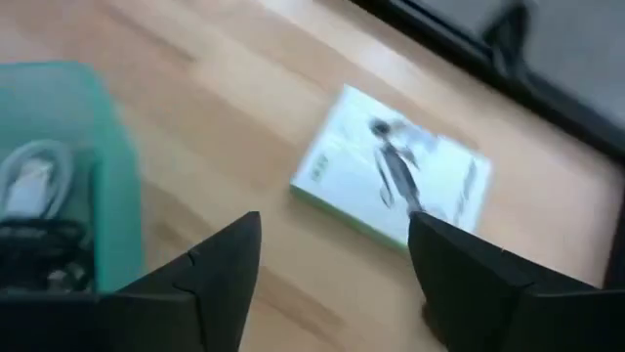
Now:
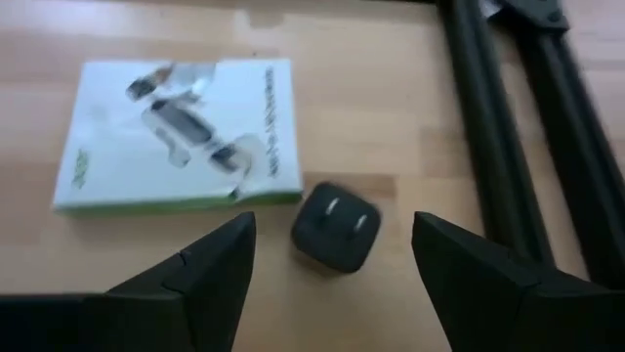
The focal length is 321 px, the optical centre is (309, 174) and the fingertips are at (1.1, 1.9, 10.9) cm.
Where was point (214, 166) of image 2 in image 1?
[408, 221]
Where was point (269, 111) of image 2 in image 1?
[462, 198]
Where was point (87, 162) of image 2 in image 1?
[327, 167]
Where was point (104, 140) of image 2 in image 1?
[343, 156]
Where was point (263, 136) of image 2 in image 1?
[450, 217]
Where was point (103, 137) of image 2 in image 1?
[343, 153]
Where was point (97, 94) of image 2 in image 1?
[349, 115]
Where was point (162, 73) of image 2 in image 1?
[398, 125]
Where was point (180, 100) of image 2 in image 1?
[403, 154]
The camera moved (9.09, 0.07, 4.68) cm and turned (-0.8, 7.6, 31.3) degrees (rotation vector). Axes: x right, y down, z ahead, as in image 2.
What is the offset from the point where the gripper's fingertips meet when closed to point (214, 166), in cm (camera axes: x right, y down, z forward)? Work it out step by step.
In image 1: (408, 221)
Lens distortion: small
With the camera's turn undone = (408, 221) rotated by (0.8, -7.6, -31.3) degrees = (373, 170)
Shift in x = 373 - 214 = 159 px
Pixels from centre = 373 - 309 = 64 px
Depth = (focal length * move right - pixels from centre * move ahead) / shift = (321 * 9.09 - 64 * 4.68) / 159 = (2917.89 - 299.52) / 159 = 2618.37 / 159 = 16.5 cm
Right of the camera = (x - centre x) * depth / focal length = (214 - 309) * 16.5 / 321 = -4.9 cm
Down from the camera = (y - centre y) * depth / focal length = (166 - 174) * 16.5 / 321 = -0.4 cm
From the fingertips = (right, down, depth) - fingertips = (-4.9, -0.4, 16.5) - (1.1, 1.9, 10.9) = (-6.0, -2.3, 5.6) cm
Between the fingers? no
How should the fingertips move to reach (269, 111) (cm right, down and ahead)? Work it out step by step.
In image 1: (462, 198)
Lens distortion: small
With the camera's turn undone = (462, 198) rotated by (0.8, -7.6, -31.3) degrees = (404, 125)
Shift in x = 404 - 269 = 135 px
Pixels from centre = 404 - 309 = 95 px
Depth = (focal length * move right - pixels from centre * move ahead) / shift = (321 * 9.09 - 95 * 4.68) / 135 = (2917.89 - 444.6) / 135 = 2473.29 / 135 = 18.3 cm
Right of the camera = (x - centre x) * depth / focal length = (269 - 309) * 18.3 / 321 = -2.3 cm
Down from the camera = (y - centre y) * depth / focal length = (111 - 174) * 18.3 / 321 = -3.6 cm
From the fingertips = (right, down, depth) - fingertips = (-2.3, -3.6, 18.3) - (1.1, 1.9, 10.9) = (-3.4, -5.5, 7.4) cm
Between the fingers? no
